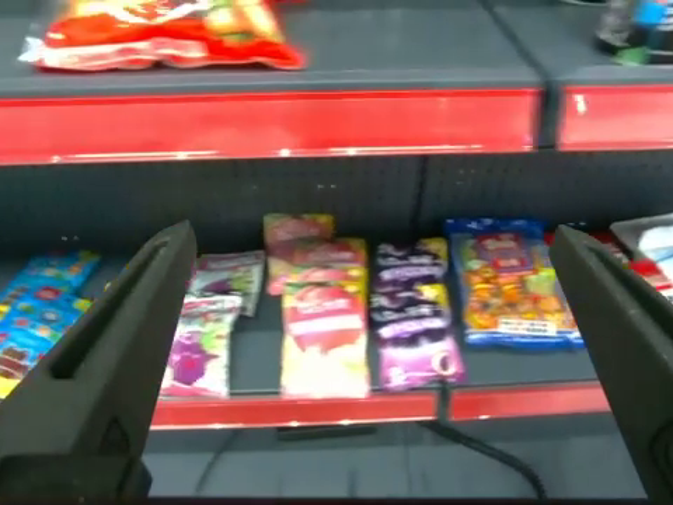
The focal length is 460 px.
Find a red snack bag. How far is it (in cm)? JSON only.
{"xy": [107, 34], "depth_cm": 30.2}
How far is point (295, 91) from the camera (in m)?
0.291
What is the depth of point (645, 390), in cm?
8.6
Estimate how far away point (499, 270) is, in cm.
68.5
